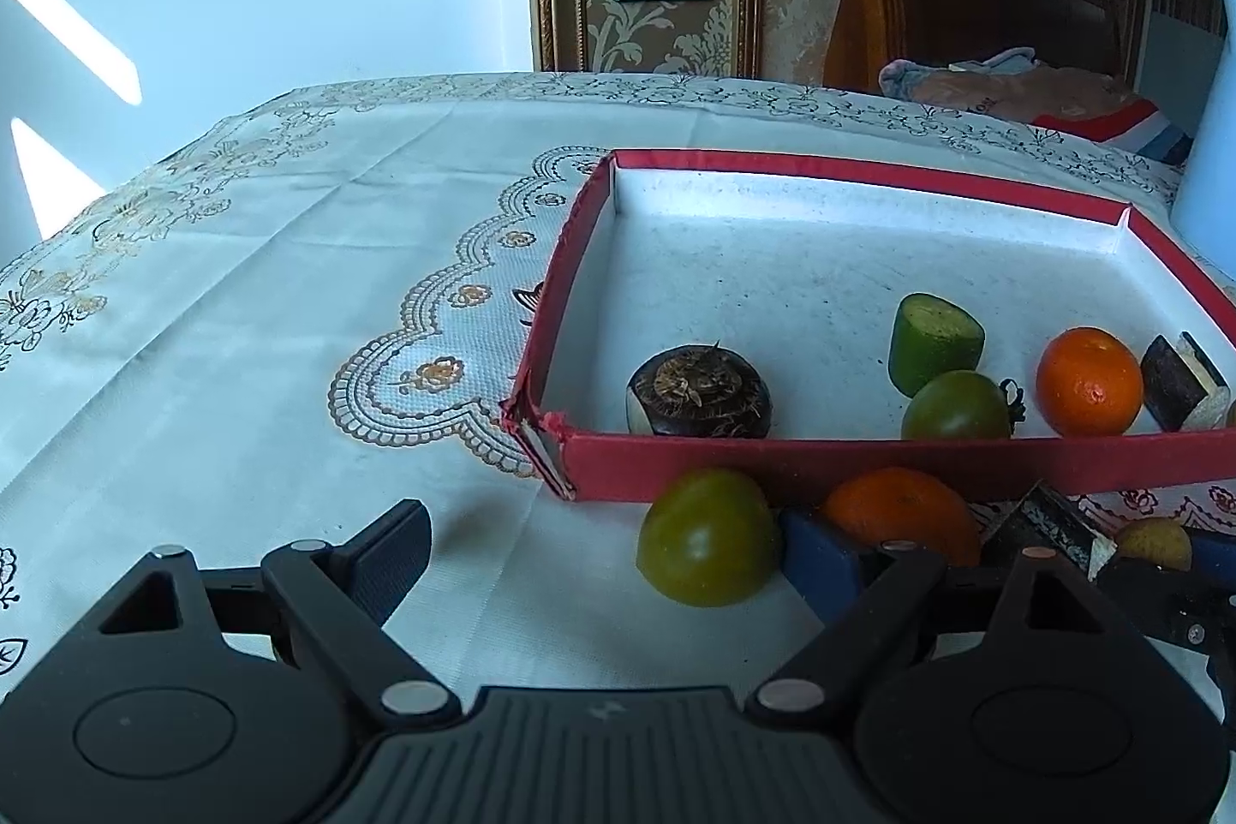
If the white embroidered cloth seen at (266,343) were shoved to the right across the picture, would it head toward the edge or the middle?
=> The middle.
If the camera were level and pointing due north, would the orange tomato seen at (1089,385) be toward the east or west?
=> East.
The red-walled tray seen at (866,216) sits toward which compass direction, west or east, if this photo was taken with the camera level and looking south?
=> West.
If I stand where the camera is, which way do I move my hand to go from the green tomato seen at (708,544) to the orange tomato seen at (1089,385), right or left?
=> Right.
